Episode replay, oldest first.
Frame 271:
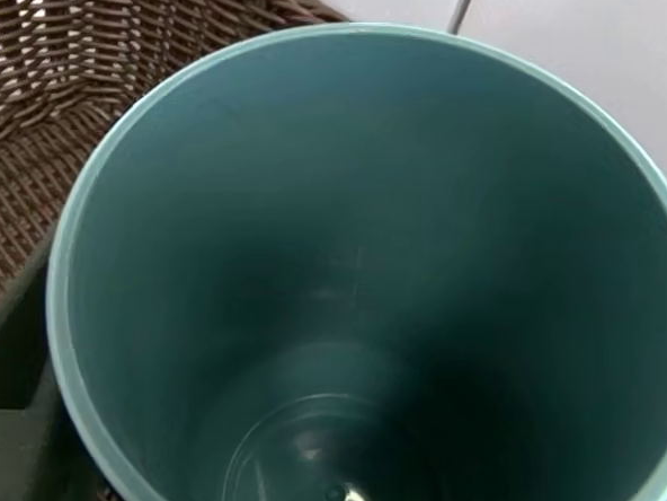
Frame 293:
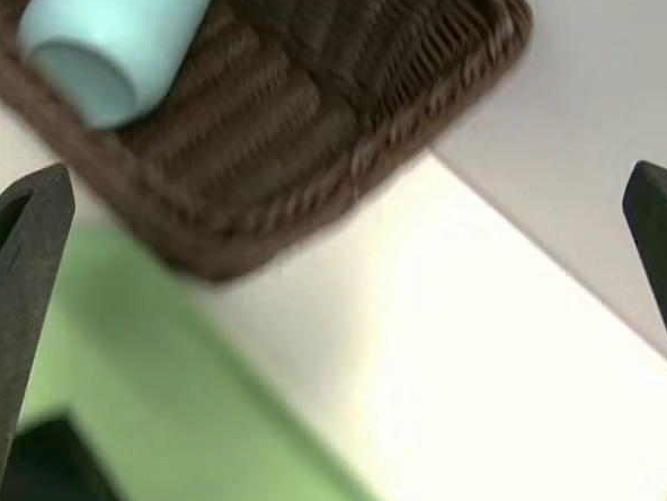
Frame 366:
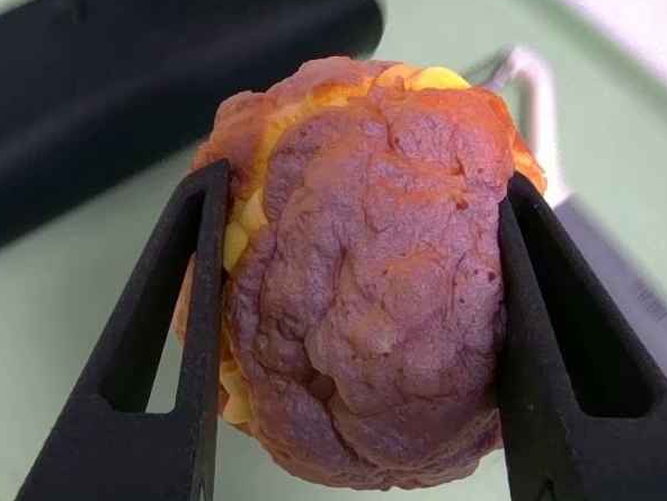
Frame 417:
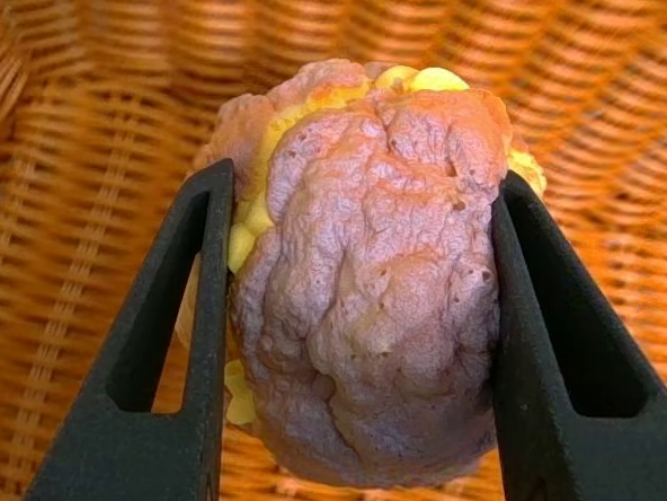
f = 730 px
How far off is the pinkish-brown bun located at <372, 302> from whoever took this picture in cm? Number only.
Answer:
9.4
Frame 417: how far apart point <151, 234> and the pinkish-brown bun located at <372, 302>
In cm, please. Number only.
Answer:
12.2
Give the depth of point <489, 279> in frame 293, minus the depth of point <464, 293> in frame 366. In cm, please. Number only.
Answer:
27.3
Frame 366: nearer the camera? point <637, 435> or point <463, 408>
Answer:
point <637, 435>
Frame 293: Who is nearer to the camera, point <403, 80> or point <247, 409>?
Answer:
point <247, 409>
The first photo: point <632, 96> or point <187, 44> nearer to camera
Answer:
point <632, 96>
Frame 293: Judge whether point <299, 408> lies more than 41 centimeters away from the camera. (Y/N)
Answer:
N
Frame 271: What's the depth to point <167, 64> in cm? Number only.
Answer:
32.6
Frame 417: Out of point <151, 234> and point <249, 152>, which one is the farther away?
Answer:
point <151, 234>
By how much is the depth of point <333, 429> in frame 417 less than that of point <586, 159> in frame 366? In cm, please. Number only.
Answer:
17.0
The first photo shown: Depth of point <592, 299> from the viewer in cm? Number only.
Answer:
9.4
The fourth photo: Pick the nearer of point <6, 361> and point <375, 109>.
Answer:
point <375, 109>
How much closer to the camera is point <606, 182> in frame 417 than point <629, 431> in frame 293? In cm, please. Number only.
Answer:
12.0
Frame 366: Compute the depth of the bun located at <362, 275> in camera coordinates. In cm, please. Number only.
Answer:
9.4
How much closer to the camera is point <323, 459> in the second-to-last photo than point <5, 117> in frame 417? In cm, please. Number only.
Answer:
8.9
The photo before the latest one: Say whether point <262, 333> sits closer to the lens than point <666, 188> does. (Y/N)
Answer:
Y
